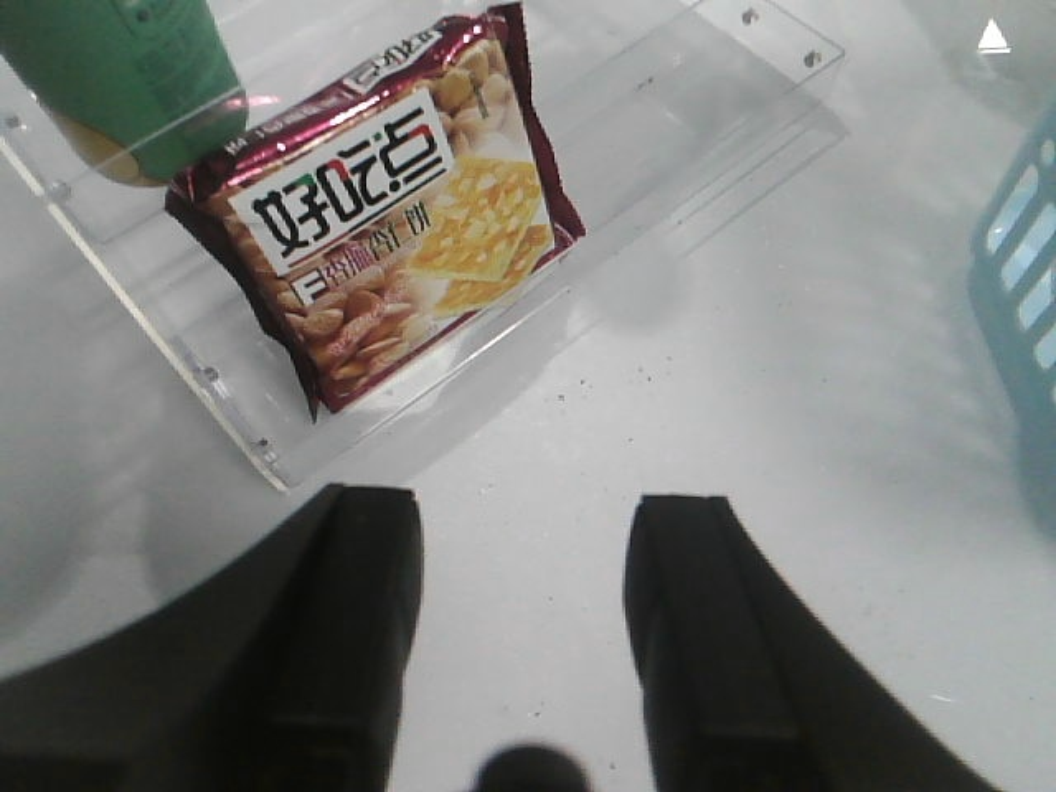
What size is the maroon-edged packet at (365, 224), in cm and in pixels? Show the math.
Real size: about 13.5 cm
Endpoints: (247, 299), (537, 116)
Apparent size = sqrt((537 - 247)^2 + (299 - 116)^2) = 343 px
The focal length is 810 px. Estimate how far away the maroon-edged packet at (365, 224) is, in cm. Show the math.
Distance from the camera = focal length * real size / apparent size = 810 * 13.5 / 343 = 31.9 cm
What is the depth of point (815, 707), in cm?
7.4
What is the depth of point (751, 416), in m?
0.358
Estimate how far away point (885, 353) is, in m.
0.369
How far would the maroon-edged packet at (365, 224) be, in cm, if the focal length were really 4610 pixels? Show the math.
Distance from the camera = focal length * real size / apparent size = 4610 * 13.5 / 343 = 181.4 cm
